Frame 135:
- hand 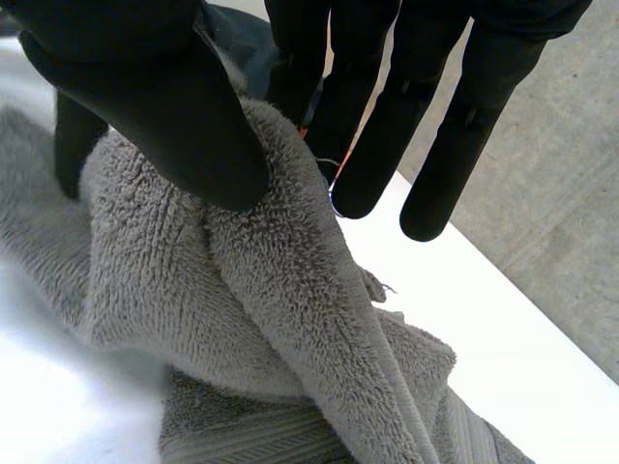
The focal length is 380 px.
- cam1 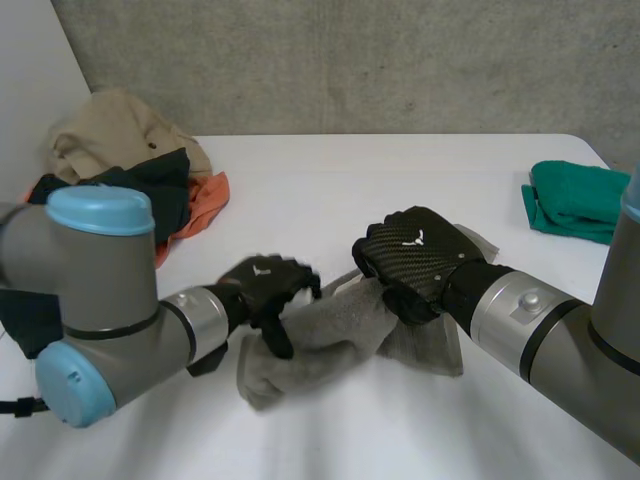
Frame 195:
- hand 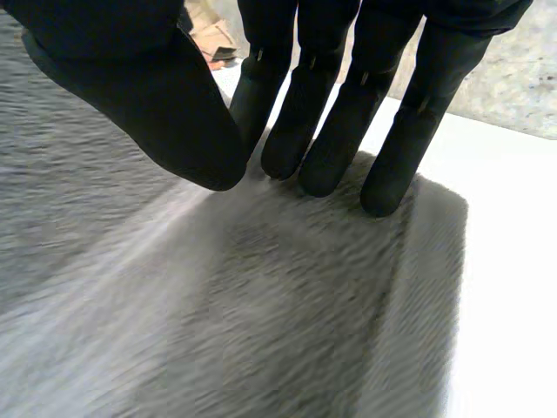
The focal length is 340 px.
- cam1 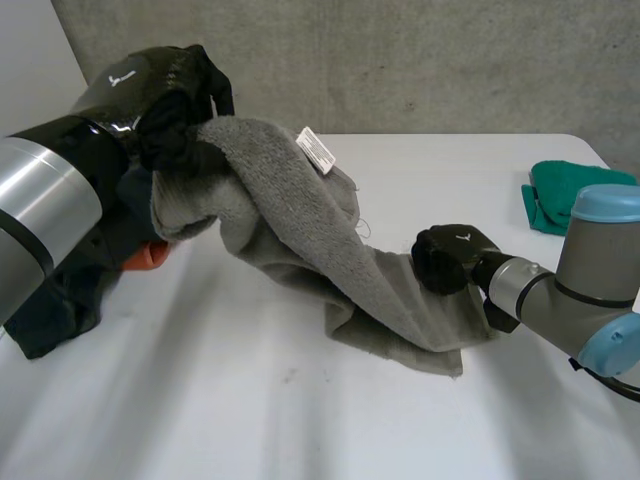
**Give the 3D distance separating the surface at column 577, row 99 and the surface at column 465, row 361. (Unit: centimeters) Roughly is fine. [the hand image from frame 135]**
49

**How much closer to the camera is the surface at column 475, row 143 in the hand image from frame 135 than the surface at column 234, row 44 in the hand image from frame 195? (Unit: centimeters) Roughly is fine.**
55

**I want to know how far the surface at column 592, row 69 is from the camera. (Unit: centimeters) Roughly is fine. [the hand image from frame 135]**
60

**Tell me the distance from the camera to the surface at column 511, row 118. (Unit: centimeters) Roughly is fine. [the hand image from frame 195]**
51

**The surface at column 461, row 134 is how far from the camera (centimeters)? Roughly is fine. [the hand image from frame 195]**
42

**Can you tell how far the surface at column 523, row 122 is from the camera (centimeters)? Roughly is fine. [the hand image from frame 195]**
50

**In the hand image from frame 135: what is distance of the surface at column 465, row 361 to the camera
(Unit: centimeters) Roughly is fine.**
40

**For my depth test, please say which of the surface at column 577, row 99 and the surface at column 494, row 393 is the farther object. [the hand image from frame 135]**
surface at column 577, row 99

